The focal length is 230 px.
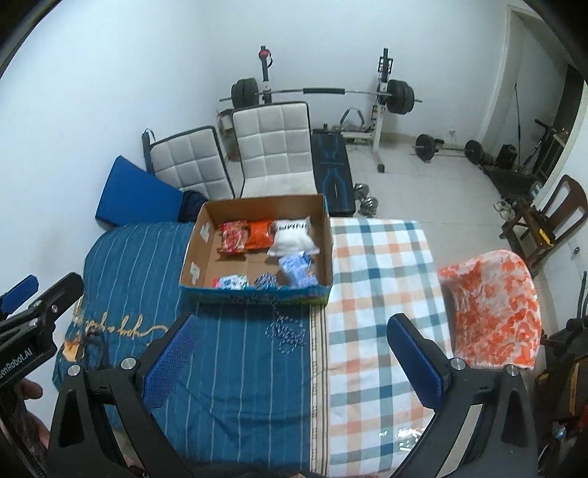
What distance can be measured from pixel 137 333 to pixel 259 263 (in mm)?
408

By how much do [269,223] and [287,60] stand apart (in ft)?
5.659

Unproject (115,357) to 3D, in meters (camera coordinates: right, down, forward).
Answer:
(-0.507, 0.312, 0.444)

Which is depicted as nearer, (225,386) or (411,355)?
(411,355)

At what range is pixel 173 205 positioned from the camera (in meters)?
0.993

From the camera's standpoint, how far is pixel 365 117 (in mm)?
1870

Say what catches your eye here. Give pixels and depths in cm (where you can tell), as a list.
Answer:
- cardboard box [195, 254]: 53.9 cm
- plaid blanket [379, 279]: 53.5 cm
- orange floral cloth [493, 305]

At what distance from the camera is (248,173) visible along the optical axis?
4.033 feet

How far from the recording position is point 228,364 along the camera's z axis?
17.81 inches

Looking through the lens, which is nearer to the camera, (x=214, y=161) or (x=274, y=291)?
(x=274, y=291)

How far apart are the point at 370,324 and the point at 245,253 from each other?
372 mm

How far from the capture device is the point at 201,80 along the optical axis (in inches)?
51.18

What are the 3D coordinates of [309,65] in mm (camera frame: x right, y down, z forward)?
(149, -1573, 1469)

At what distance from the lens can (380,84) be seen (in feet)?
4.625

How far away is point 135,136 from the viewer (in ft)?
2.634

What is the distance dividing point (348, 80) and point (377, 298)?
6.471 feet

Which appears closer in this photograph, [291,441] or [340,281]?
[291,441]

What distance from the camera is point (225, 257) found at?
0.608m
